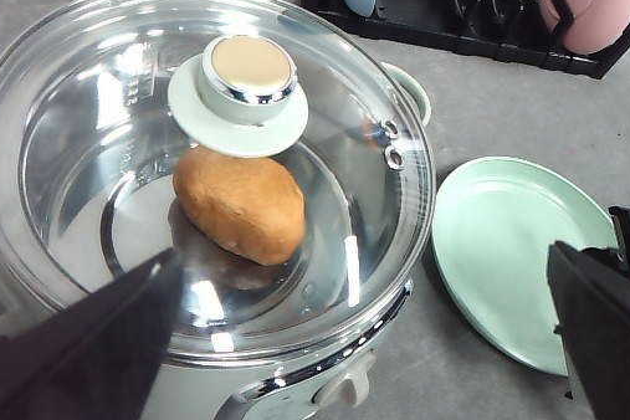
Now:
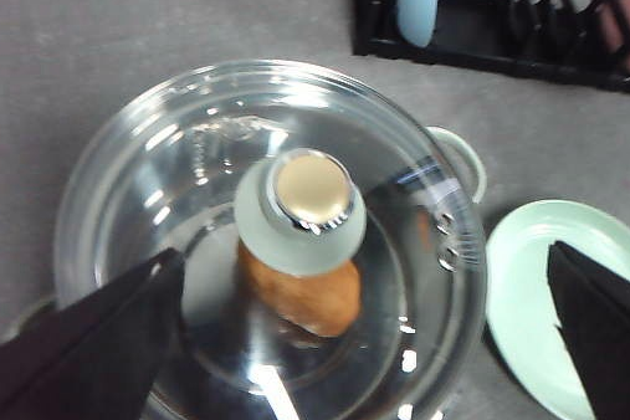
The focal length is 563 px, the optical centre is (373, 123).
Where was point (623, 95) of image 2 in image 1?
[562, 73]
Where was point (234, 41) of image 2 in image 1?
hidden
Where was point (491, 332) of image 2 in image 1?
[440, 276]
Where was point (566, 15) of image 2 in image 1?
out of view
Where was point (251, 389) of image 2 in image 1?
[189, 322]
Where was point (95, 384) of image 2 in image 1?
on the gripper
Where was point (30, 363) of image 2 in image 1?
on the gripper
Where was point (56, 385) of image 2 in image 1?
on the gripper
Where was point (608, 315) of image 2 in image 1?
on the gripper
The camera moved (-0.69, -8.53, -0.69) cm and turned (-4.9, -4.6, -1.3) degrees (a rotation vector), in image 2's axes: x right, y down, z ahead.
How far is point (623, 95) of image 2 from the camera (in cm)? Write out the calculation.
Same point in image 1: (562, 73)
Lens distortion: small
Corrected for the turn = (562, 73) rotated by (4.9, 4.6, 1.3) degrees = (618, 27)
Parallax in y = 27 − 95 = -68 px
Pixels from centre = 27 − 123 = -96 px
Depth = (focal length × move down − pixels from centre × move ahead) / parallax = (563 × (-8.53) − (-96) × (-0.69)) / (-68) = (-4802.39 − 66.24) / (-68) = -4868.63 / (-68) = 71.6 cm
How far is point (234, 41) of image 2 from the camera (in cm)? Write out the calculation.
Same point in image 1: hidden, so can't triangulate
Depth ≈ 58.4 cm
